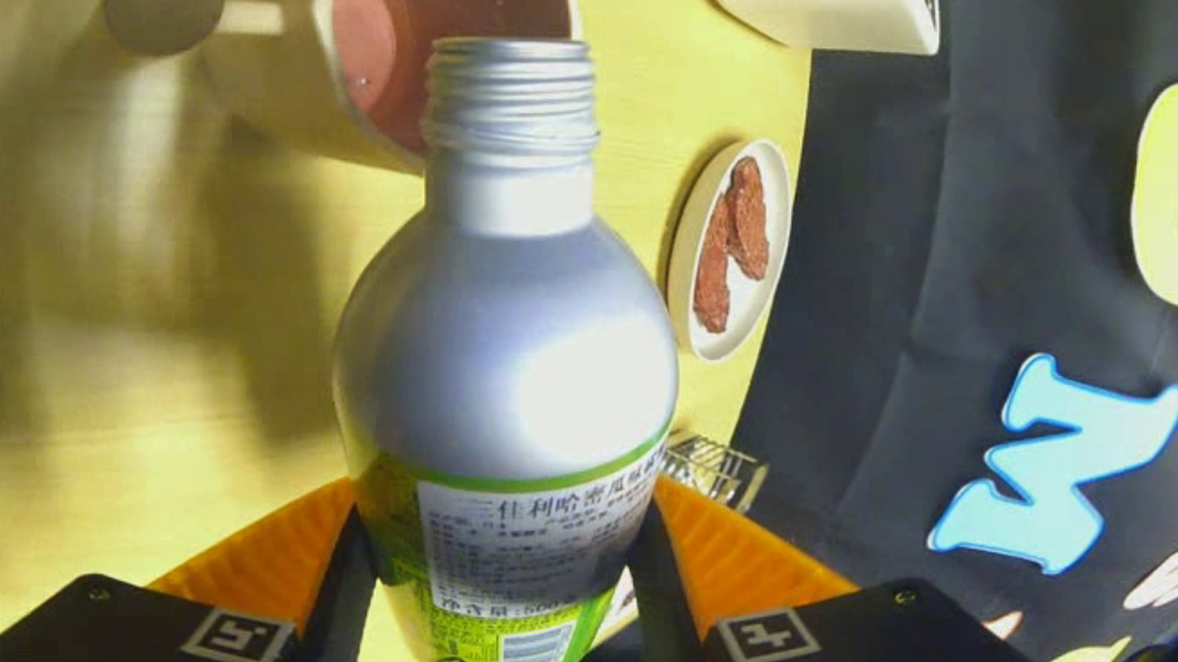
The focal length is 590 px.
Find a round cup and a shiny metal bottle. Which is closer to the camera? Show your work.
Round cup: at (446, 20), depth ≈ 18.4 cm
Shiny metal bottle: at (506, 353), depth ≈ 8.2 cm
Comparison: 8.2 < 18.4
Closer to the camera: shiny metal bottle
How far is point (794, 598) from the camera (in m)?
0.078
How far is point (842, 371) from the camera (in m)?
0.638
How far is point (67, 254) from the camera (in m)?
0.166
